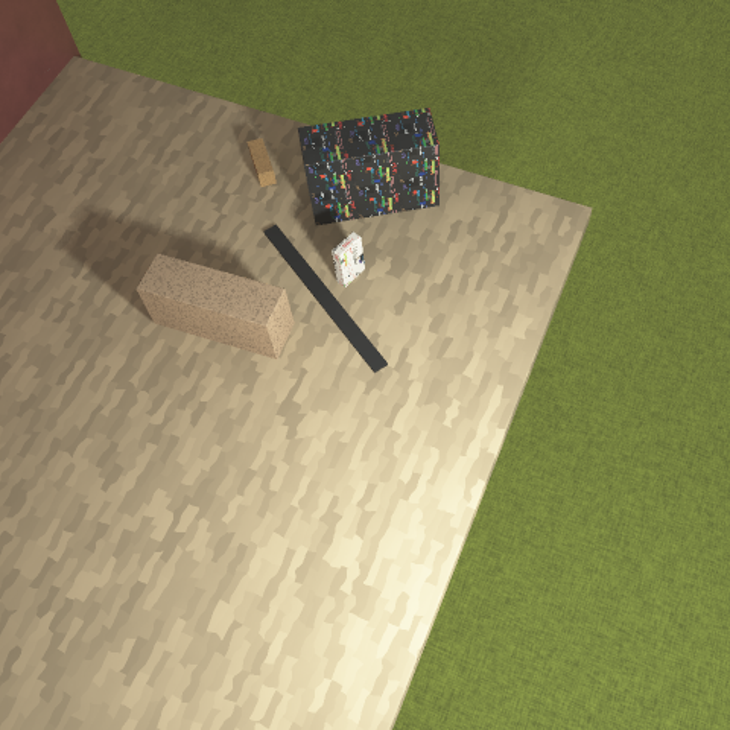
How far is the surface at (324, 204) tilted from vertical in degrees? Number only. 0
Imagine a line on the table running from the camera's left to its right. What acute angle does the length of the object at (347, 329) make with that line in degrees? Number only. 56
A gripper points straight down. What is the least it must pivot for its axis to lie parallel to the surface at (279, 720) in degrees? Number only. 90
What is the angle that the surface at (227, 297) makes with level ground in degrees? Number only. 0
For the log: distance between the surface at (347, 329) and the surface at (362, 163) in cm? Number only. 18.9
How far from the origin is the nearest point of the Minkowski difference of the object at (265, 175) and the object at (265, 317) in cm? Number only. 17.3
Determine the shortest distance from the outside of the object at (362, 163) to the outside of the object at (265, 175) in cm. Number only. 4.3
